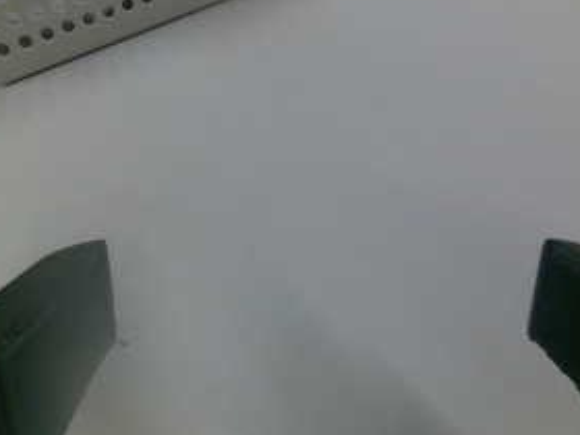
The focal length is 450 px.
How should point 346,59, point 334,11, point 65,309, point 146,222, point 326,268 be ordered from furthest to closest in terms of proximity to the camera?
1. point 334,11
2. point 346,59
3. point 146,222
4. point 326,268
5. point 65,309

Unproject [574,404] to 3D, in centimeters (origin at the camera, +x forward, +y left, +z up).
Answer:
(13.2, -8.3, -5.5)

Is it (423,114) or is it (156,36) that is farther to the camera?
(156,36)

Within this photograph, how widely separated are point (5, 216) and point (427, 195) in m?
0.199

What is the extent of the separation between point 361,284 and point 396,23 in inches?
8.29

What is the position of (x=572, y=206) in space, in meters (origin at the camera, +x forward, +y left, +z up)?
(0.182, -0.113, 0.005)

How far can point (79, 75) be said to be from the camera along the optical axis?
0.994ft

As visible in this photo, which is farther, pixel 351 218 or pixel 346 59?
pixel 346 59

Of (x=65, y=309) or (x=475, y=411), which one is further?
(x=475, y=411)

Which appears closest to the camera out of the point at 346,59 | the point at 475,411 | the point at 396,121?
the point at 475,411

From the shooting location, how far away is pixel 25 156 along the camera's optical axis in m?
0.247

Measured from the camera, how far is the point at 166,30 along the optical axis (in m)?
0.336

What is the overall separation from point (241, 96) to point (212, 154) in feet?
0.170

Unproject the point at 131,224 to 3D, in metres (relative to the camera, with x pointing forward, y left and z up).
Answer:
(0.201, 0.072, -0.003)

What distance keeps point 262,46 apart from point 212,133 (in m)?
0.094

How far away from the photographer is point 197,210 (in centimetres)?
20.3

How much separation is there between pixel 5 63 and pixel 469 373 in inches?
12.86

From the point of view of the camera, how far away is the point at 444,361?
144 millimetres

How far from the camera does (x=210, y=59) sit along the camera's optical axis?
0.298 metres

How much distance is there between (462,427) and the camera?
0.131 m

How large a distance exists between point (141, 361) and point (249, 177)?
0.319 ft

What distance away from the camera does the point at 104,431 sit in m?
0.140

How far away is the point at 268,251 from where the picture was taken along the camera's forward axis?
0.183 metres
